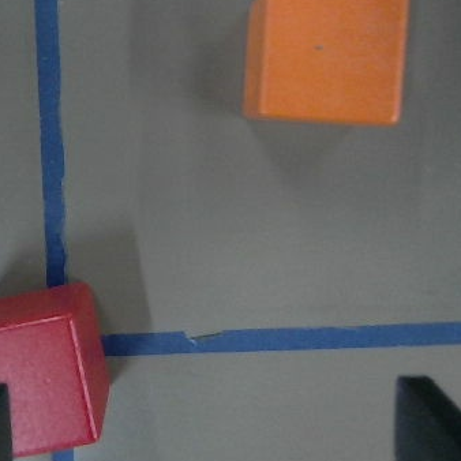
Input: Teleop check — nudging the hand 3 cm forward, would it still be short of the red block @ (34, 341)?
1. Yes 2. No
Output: 1.
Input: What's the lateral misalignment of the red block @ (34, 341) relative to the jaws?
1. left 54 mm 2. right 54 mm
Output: 1.
